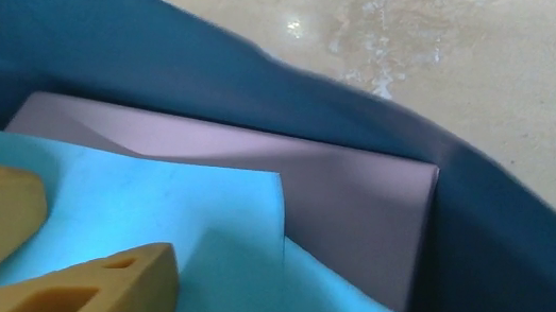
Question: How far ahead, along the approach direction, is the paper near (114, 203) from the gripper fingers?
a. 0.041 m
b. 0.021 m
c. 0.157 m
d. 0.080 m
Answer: b

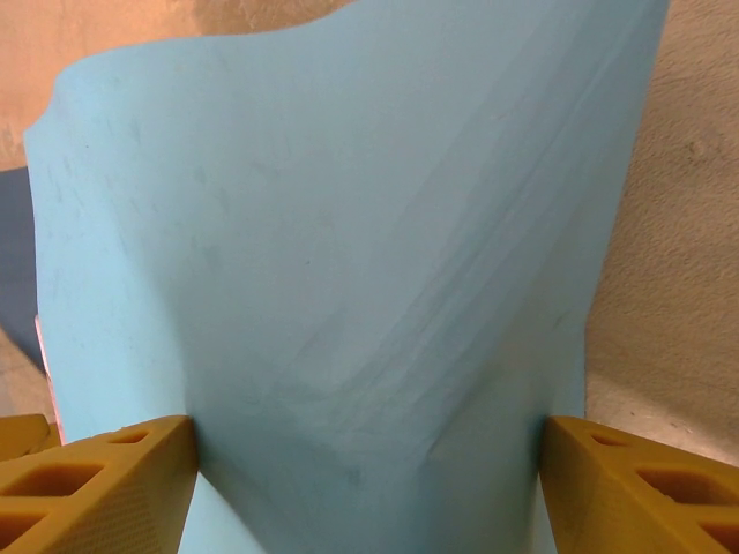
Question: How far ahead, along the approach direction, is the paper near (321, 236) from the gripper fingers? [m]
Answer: 0.014 m

